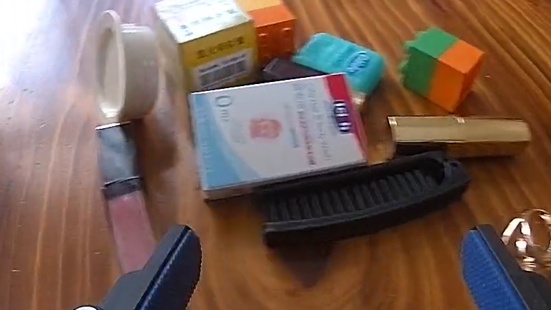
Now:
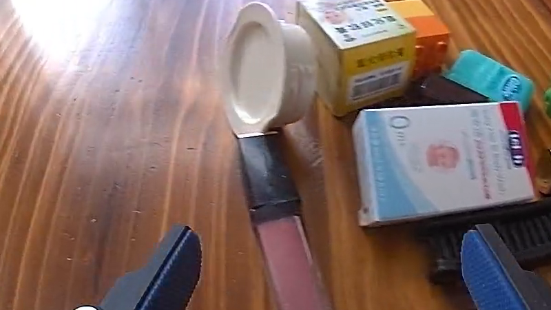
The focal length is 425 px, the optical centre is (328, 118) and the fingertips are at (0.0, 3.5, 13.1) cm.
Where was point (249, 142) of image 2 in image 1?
[108, 132]
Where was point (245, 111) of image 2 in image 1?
[108, 106]
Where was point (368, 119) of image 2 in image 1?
[197, 101]
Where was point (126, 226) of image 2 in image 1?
[15, 216]
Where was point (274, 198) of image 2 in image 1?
[121, 177]
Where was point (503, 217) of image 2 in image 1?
[335, 182]
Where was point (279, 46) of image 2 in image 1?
[120, 47]
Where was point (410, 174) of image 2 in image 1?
[233, 147]
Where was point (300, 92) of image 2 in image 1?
[147, 85]
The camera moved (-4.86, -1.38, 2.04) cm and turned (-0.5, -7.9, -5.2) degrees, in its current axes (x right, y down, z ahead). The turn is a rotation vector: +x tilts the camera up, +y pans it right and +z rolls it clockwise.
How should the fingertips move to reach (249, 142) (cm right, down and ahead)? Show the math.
In image 1: (108, 132)
Lens distortion: too large to triangulate
Depth by eye: about 18.1 cm
Right of the camera = (x - centre x) * depth / focal length = (249 - 328) * 18.1 / 425 = -3.4 cm
Down from the camera = (y - centre y) * depth / focal length = (142 - 118) * 18.1 / 425 = 1.0 cm
Offset = (right, down, depth) - fingertips = (-3.4, 1.0, 18.1) - (0.0, 3.5, 13.1) = (-3.4, -2.5, 5.0) cm
If I closed now, would that point be between the fingertips? no
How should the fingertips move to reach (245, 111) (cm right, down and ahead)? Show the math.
In image 1: (108, 106)
Lens distortion: too large to triangulate
Depth by eye: about 20.5 cm
Right of the camera = (x - centre x) * depth / focal length = (245 - 328) * 20.5 / 425 = -4.0 cm
Down from the camera = (y - centre y) * depth / focal length = (111 - 118) * 20.5 / 425 = -0.3 cm
Offset = (right, down, depth) - fingertips = (-4.0, -0.3, 20.5) - (0.0, 3.5, 13.1) = (-4.0, -3.8, 7.4) cm
If I closed now, would that point be between the fingertips? no
